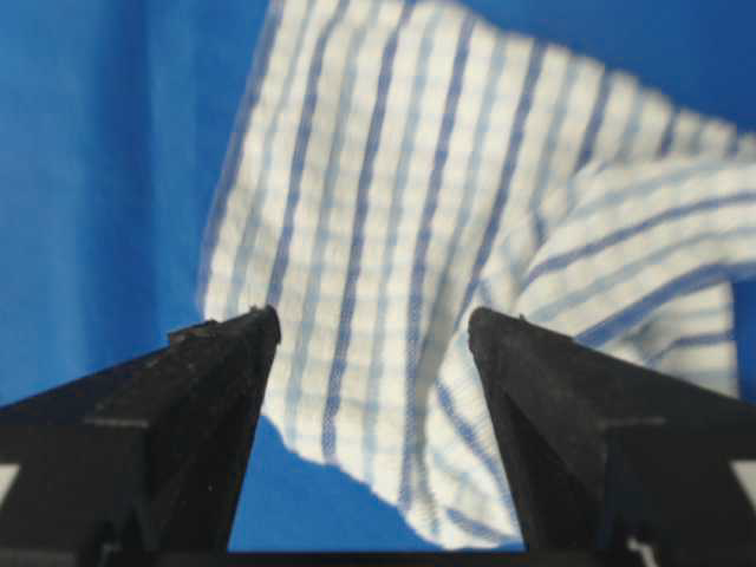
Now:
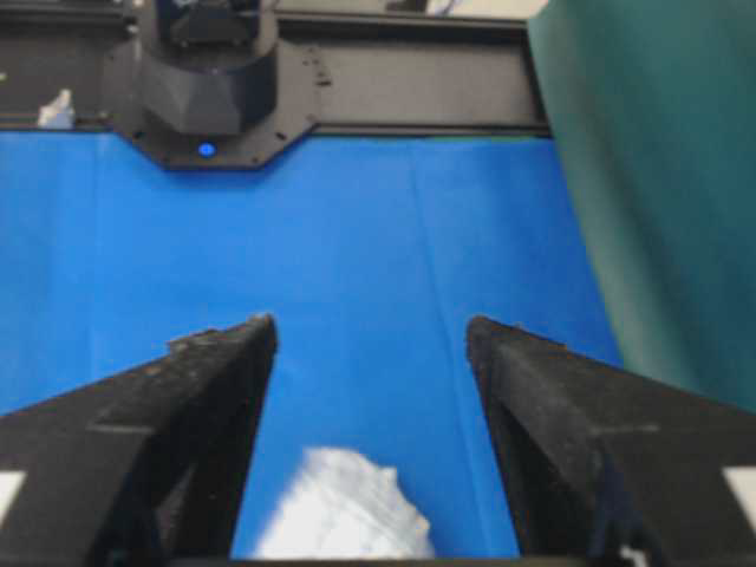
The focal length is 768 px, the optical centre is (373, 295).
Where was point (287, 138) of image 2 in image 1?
out of view
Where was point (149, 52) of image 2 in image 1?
out of view
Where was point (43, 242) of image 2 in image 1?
out of view
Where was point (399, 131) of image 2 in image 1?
out of view
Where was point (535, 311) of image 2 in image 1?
out of view
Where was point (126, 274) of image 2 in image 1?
out of view
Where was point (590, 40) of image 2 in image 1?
out of view
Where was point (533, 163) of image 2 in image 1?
out of view
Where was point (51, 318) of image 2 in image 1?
out of view
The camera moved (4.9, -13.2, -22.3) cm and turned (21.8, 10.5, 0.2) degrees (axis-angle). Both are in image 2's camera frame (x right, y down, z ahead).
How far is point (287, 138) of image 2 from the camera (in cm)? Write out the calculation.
Same point in image 1: out of view, so can't triangulate
Depth ≈ 70.2 cm
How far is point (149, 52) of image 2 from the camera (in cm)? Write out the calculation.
Same point in image 1: out of view, so can't triangulate
Depth ≈ 64.0 cm
